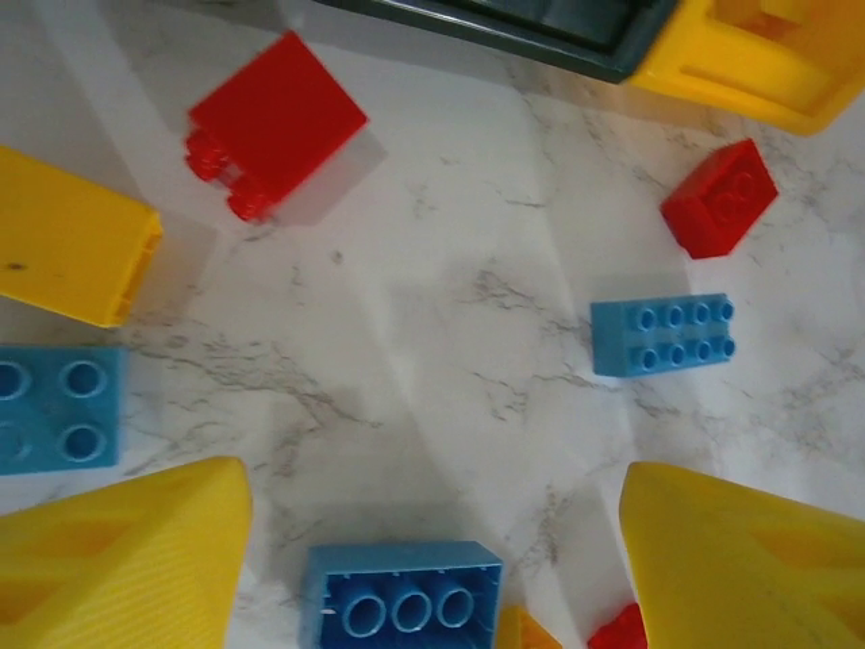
Forward gap along the gripper's pointing direction between gripper tips and the red lego seen at (265, 129) (cm)?
8.0 centimetres

The eight-stud blue lego seen at (662, 334) — left of the gripper or not?
no

Does reaching the red lego seen at (265, 129) mean moving the hand left or right?
left

What's the z-distance of the yellow lego seen at (79, 242) from the camera (cm)?
12.3 centimetres

Vertically, in the tool's frame, how far is it from the tool tip's line to the yellow lego seen at (79, 242) (cm)?
up 2.8 centimetres

Should the TCP slide left or right to align with the yellow lego seen at (79, 242)?
left

